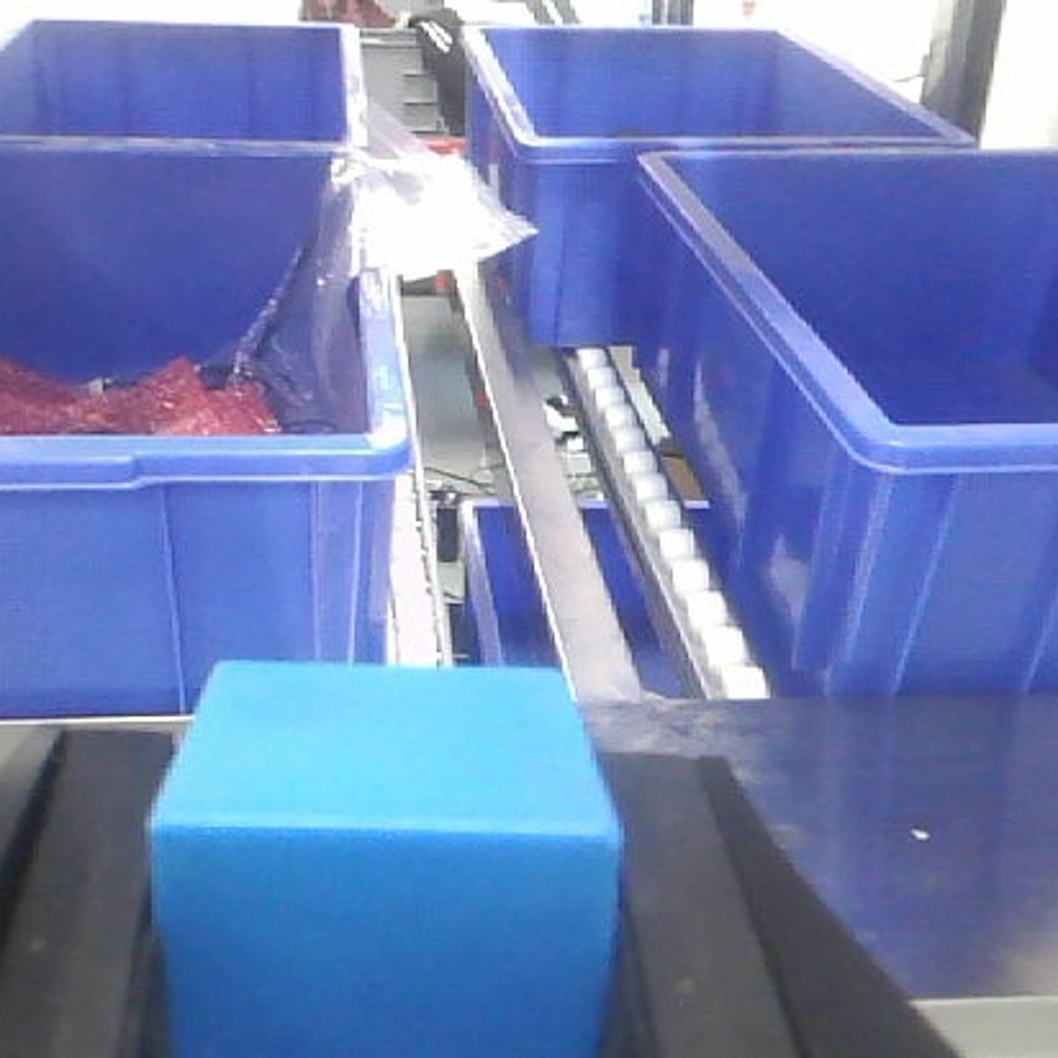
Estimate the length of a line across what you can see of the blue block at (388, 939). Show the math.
Actual size ≈ 3.3 cm
Opposite edges: (164, 937), (613, 943)
Size in pixels = √((613 - 164)² + (943 - 937)²) = 449 px
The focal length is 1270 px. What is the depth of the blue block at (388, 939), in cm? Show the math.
Depth = focal length · actual size / size in pixels = 1270 · 3.3 / 449 = 9.3 cm
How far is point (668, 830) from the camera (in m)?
0.10
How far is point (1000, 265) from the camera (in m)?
0.97
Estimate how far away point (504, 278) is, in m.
1.08
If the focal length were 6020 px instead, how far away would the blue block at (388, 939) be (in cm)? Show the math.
Depth = focal length · actual size / size in pixels = 6020 · 3.3 / 449 = 44.2 cm
